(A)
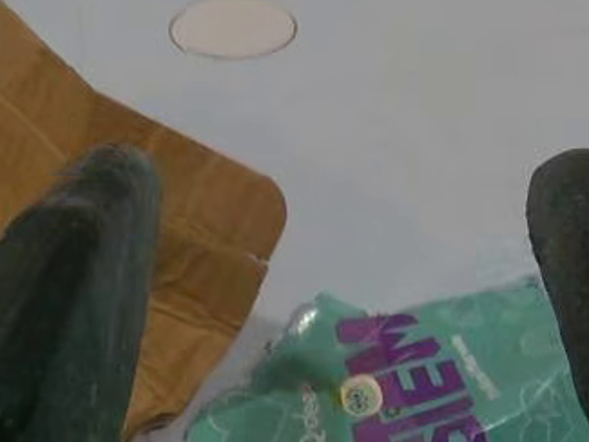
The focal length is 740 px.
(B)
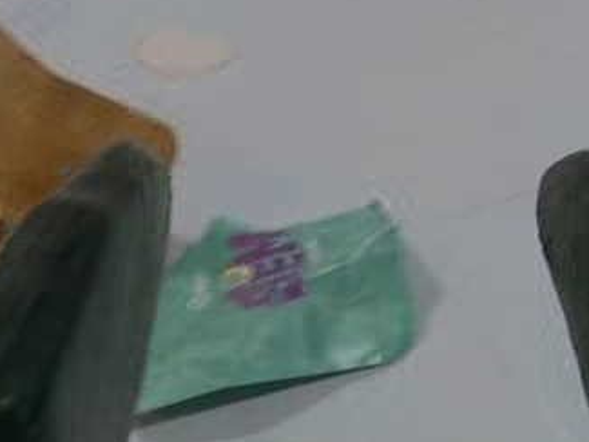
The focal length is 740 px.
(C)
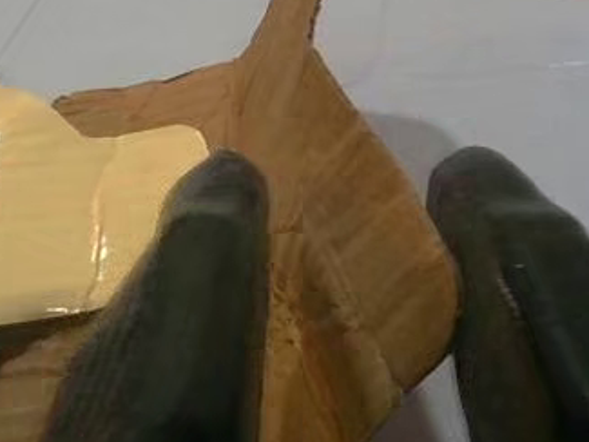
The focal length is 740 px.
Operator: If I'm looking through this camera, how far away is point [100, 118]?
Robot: The distance from the camera to point [100, 118] is 17.4 cm.
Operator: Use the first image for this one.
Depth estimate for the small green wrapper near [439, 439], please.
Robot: The distance from the camera to the small green wrapper near [439, 439] is 14.8 cm.
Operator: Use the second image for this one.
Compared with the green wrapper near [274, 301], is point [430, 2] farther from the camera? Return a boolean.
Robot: true
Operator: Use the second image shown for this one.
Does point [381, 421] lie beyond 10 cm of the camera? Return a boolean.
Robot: true
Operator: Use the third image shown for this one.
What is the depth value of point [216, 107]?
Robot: From the lens, point [216, 107] is about 17.3 cm away.
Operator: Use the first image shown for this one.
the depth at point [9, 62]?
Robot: From where the picture was taken, point [9, 62] is about 17.3 cm away.
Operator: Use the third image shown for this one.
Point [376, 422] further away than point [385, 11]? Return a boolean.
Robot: false
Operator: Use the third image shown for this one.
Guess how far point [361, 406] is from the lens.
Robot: From where the picture was taken, point [361, 406] is about 10.3 cm away.
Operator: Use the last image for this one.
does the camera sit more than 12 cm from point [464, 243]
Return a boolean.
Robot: false
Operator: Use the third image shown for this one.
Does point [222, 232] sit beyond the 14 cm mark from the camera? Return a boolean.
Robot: false
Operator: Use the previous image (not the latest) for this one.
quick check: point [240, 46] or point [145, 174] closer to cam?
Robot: Of point [240, 46] and point [145, 174], the one in front from the camera's view is point [145, 174].
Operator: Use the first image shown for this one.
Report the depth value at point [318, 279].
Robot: Along the camera's viewing axis, point [318, 279] is 18.9 cm out.
